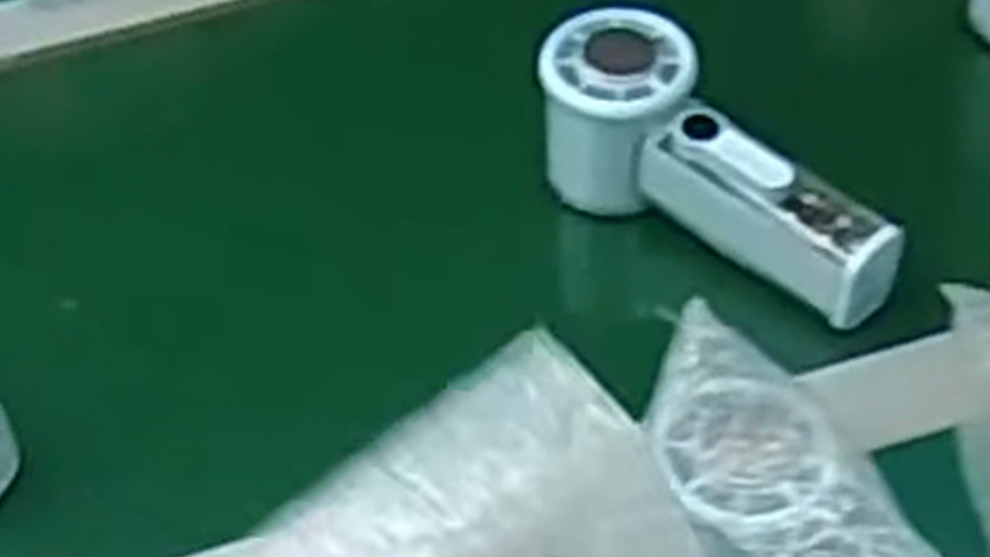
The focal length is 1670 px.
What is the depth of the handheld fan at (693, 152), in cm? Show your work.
Edges: (545, 36), (862, 326)
Actual size ≈ 16.0 cm
Size in the image = √((862 - 545)² + (326 - 36)²) = 430 px
Depth = focal length × actual size / size in the image = 1670 × 16.0 / 430 = 62.1 cm
